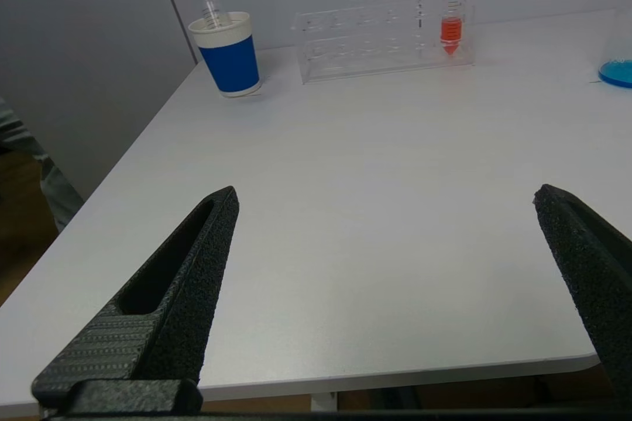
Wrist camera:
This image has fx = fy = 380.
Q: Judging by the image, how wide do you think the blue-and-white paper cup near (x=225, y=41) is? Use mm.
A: Looks like 64 millimeters.
